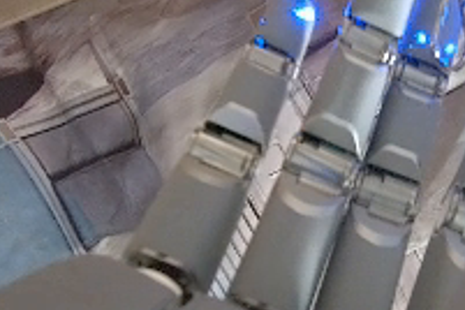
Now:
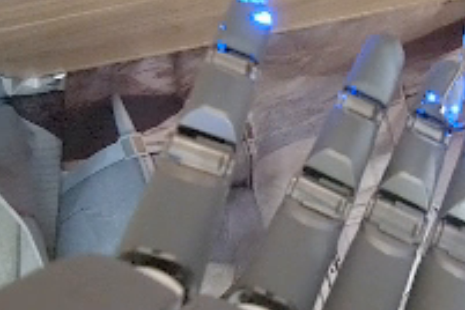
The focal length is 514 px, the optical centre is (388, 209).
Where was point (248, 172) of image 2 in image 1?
[134, 131]
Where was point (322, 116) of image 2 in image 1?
[196, 56]
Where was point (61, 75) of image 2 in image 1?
out of view
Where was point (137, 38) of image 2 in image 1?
out of view
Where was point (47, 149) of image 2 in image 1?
out of view
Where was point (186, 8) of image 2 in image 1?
out of view
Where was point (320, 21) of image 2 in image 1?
out of view
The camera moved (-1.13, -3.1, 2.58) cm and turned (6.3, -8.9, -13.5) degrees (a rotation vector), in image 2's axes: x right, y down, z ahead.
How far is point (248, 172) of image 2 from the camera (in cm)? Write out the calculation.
Match in image 1: (134, 131)
Lens distortion: small, but non-square pixels can throw off triangulation
Depth by eye: about 61.3 cm
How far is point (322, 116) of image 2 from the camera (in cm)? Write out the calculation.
Match in image 1: (196, 56)
Lens distortion: small, but non-square pixels can throw off triangulation
Depth by eye: about 58.0 cm
